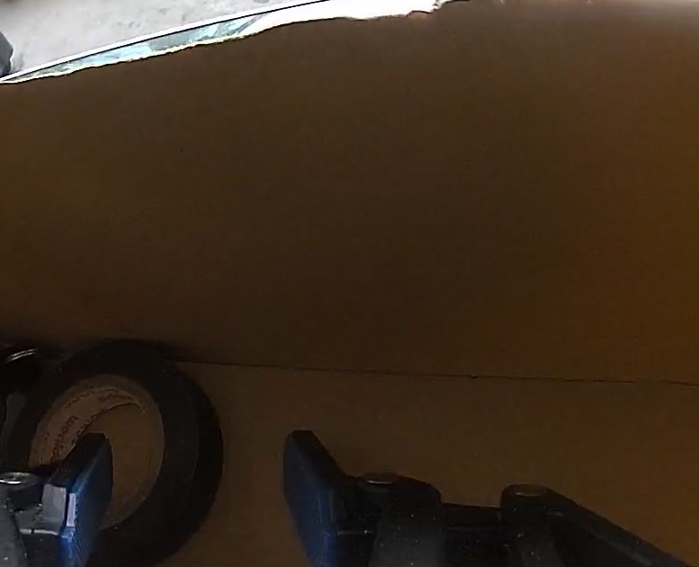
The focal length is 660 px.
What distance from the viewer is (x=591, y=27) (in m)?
0.078

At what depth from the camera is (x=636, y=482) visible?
0.480 ft

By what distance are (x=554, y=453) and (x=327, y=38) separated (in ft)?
0.368

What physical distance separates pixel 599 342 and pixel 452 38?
0.086 meters

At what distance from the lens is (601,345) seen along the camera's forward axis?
145mm

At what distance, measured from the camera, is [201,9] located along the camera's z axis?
1006 mm

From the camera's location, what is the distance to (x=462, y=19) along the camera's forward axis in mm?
81

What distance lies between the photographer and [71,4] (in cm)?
113.3

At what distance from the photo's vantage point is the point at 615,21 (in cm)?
7.6

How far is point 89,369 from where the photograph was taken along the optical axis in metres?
0.168

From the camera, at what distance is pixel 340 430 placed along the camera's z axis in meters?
0.162

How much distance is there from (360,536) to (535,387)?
0.267 feet

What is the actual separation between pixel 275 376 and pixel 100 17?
1.118m

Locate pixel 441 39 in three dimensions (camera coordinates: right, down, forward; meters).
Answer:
(0.013, -0.031, 0.084)

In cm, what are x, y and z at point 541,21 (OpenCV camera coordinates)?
(2.5, -3.2, 7.9)

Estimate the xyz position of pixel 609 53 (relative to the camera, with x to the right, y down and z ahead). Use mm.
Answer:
(35, -29, 81)
